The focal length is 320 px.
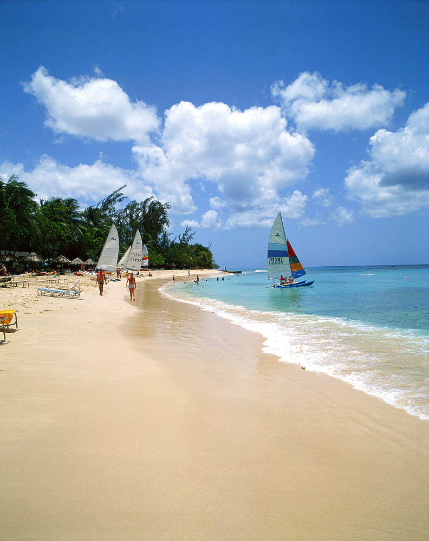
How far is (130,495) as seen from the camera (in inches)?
94.3

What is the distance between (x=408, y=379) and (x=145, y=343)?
18.6ft

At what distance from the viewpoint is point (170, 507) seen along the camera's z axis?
91.4 inches

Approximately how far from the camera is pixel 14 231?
30891 millimetres

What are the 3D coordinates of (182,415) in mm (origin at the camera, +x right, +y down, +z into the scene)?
(-383, 1753, 3850)

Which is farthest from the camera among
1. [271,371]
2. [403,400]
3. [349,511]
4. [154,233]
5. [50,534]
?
[154,233]

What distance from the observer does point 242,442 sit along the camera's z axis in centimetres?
329

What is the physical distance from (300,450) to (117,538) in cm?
191

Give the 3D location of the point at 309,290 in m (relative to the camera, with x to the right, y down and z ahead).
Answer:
(9.17, 1.97, 30.88)

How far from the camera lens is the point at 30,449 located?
9.24 ft

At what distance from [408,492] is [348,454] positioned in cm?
62

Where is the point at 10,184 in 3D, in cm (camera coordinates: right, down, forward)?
(-1784, -751, 2783)

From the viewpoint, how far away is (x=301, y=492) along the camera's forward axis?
102 inches

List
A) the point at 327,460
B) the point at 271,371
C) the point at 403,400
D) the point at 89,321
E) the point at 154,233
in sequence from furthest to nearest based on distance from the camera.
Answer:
the point at 154,233 > the point at 89,321 > the point at 271,371 > the point at 403,400 > the point at 327,460

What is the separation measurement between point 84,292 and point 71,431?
61.0ft

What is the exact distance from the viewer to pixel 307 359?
7.10 metres

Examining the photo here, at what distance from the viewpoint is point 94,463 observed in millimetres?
2727

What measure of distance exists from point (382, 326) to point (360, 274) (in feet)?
243

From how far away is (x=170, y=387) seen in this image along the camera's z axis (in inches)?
191

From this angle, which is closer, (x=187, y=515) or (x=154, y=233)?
(x=187, y=515)

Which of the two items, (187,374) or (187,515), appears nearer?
(187,515)

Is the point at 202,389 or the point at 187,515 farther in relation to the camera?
the point at 202,389

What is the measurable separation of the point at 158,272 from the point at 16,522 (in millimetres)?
60853
